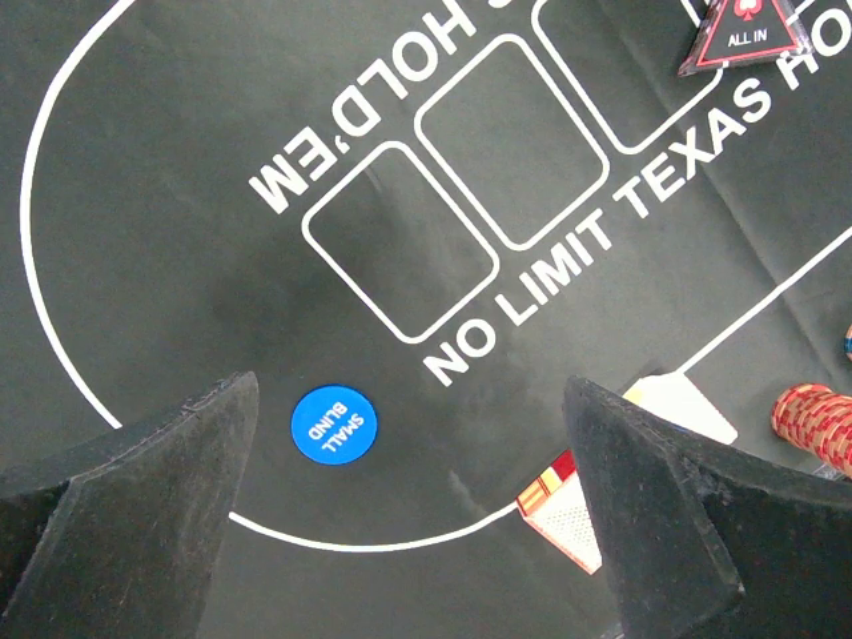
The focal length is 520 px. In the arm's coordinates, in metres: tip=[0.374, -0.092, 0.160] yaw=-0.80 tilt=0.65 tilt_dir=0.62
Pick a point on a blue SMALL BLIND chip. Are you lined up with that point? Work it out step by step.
Blue SMALL BLIND chip: pixel (333, 426)
Where the gripper would land if lowered straight down: (383, 296)
Error right in the image: about -0.029 m
Error up in the image: about -0.076 m
Image right, in the arm's axes = (cos(yaw), sin(yaw)) = (cos(-0.80), sin(-0.80)) = (0.697, -0.717)
Image up, in the arm's axes = (-sin(yaw), cos(yaw)) = (0.717, 0.697)
Move = error right * image right + error up * image up = -0.029 * (0.697, -0.717) + (-0.076) * (0.717, 0.697) = (-0.075, -0.032) m
Goal = tip + move = (0.374, -0.092) + (-0.075, -0.032) = (0.299, -0.124) m
Distance to move = sqrt((-0.075)^2 + (-0.032)^2) = 0.082 m
Lined up (within 0.02 m)? 0.082 >= 0.02, so no
